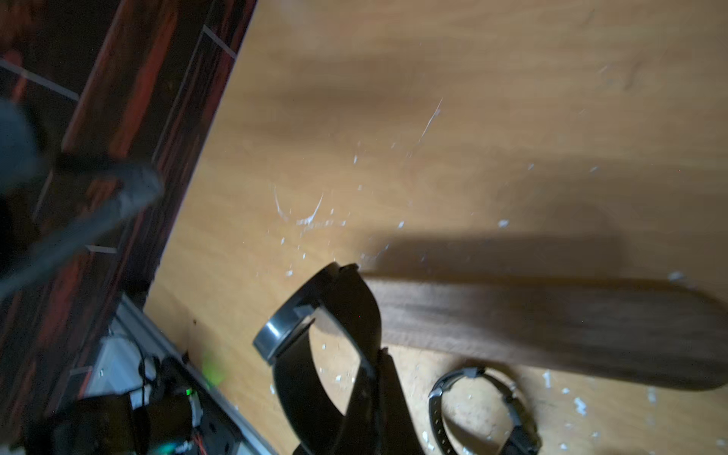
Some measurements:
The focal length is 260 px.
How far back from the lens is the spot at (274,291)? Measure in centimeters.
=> ~35.1cm
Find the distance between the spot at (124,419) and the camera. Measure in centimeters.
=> ~28.2cm
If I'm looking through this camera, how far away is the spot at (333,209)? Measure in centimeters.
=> ~33.6cm
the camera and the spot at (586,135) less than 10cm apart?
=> no
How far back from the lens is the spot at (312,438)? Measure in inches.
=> ~2.4in
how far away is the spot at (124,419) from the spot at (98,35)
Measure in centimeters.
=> ~53.2cm
